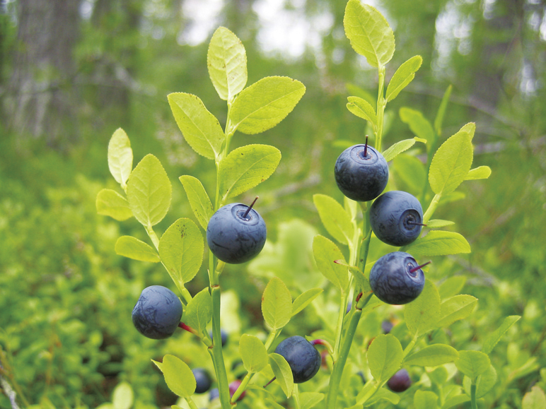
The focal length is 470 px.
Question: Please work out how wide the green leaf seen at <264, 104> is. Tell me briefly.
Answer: Somewhere near 0.7 cm.

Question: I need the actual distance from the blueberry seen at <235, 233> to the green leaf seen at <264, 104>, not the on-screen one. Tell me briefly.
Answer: approx 2.1 cm

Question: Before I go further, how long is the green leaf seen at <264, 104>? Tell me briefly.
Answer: It's 1.3 cm long.

